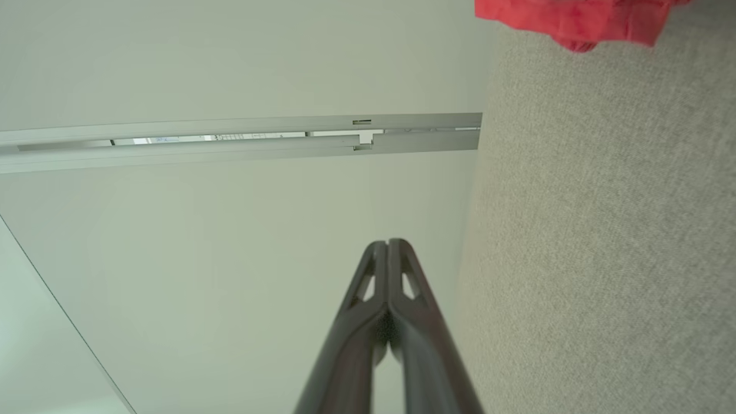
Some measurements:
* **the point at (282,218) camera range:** 77.9 centimetres.
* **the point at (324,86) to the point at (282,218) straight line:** 27.8 centimetres.
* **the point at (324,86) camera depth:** 66.4 centimetres.
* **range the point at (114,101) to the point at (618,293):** 74.7 centimetres.
